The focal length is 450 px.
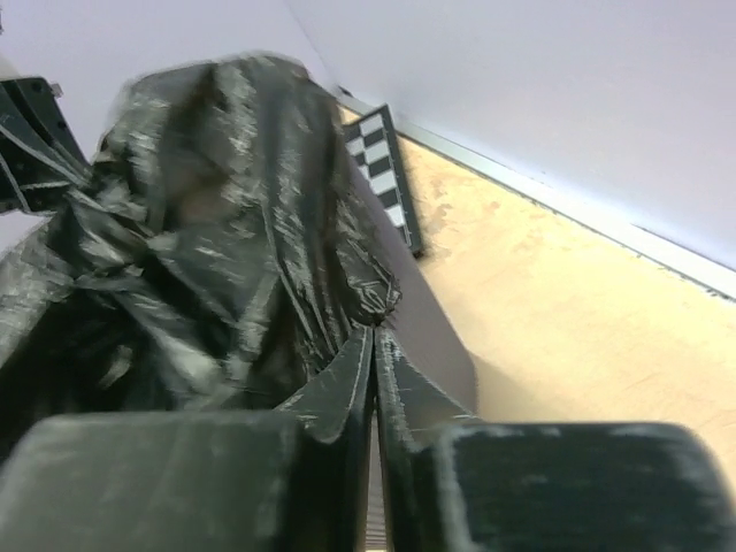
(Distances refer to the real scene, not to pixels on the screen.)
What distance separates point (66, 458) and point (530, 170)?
1.795 ft

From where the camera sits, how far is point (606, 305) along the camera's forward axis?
0.40 meters

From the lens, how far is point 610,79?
13.45 inches

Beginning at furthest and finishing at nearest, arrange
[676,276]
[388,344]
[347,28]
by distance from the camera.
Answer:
[347,28], [676,276], [388,344]

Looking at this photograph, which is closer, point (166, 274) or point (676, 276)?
point (166, 274)

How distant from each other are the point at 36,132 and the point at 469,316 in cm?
40.6

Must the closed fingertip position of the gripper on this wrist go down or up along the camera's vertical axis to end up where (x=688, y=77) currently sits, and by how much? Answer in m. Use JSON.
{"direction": "up", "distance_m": 0.151}

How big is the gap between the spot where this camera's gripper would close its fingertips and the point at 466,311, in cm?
33.3

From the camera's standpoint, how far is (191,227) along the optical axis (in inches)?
7.65

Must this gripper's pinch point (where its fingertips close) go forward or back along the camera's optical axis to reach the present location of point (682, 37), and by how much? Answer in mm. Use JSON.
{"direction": "forward", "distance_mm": 124}

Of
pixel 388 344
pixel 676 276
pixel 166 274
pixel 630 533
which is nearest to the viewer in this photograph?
pixel 630 533

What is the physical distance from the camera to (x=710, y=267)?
379 millimetres

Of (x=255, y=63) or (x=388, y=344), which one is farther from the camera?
(x=255, y=63)

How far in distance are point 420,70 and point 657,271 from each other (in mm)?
367

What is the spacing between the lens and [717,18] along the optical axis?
0.824 feet

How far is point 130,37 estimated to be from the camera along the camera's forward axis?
0.67 metres

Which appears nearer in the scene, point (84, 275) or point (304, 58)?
point (84, 275)

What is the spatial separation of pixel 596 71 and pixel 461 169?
245 millimetres

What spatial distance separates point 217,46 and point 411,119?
0.35 meters

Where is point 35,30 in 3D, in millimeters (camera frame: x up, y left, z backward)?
(346, 468, -613)

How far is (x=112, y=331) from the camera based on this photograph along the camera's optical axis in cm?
20.7

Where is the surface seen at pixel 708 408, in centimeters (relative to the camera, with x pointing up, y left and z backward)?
(-9.2, -24.4, -32.9)

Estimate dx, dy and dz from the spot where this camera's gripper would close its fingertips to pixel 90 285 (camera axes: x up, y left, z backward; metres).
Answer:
(0.017, 0.127, -0.052)

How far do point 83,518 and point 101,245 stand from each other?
0.20m

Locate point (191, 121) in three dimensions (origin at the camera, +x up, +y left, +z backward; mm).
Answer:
(70, 81, -195)

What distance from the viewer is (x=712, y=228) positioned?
37.0cm

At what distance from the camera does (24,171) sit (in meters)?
0.35
